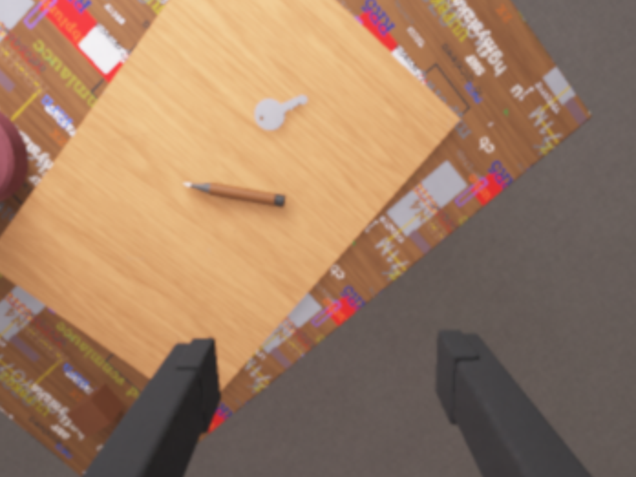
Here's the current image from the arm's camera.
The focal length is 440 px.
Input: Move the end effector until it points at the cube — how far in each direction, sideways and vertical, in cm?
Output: Left by 21.9 cm; down by 19.1 cm
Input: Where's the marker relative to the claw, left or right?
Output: Left
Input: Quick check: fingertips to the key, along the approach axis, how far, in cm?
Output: ~29.2 cm
